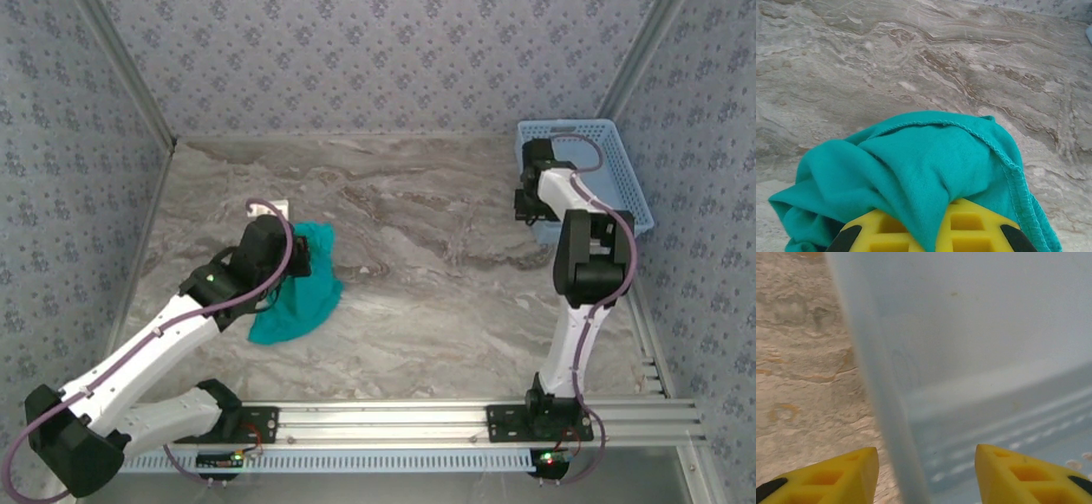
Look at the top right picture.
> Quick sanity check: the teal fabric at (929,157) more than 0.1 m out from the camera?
no
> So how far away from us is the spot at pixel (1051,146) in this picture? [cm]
About 38.0 cm.
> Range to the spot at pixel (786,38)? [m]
Roughly 0.354 m from the viewpoint.
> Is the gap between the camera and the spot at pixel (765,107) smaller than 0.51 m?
yes
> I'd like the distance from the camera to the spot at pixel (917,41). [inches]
The camera is 16.3 in from the spot at pixel (917,41).
